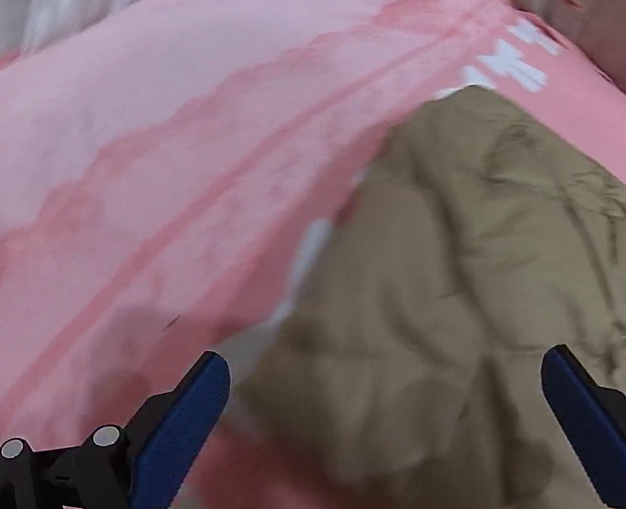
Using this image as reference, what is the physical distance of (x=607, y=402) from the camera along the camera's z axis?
66 millimetres

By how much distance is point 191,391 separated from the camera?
0.298 ft

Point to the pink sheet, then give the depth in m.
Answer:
[95, 205], 0.207 m

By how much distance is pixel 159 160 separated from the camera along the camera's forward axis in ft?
0.760

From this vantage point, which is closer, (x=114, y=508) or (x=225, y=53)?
(x=114, y=508)

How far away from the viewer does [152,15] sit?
1.060ft

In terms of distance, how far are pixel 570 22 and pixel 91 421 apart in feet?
2.601

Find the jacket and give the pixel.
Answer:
(478, 282)

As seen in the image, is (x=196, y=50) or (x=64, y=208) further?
(x=196, y=50)

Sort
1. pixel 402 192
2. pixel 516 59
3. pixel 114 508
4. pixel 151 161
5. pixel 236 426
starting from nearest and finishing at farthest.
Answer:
1. pixel 114 508
2. pixel 236 426
3. pixel 402 192
4. pixel 151 161
5. pixel 516 59

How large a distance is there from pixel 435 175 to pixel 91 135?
0.227m

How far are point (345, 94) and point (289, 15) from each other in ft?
0.487

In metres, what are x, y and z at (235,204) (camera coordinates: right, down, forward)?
(-0.046, -0.029, 0.226)

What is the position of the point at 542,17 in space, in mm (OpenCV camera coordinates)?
(389, -425, 514)

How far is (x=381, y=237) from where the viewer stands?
172 millimetres

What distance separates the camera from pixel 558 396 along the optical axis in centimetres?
8.5

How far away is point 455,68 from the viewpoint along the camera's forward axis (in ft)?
1.248

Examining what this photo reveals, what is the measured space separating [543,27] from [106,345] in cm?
74.2

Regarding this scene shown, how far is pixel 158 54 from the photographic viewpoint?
0.291 m
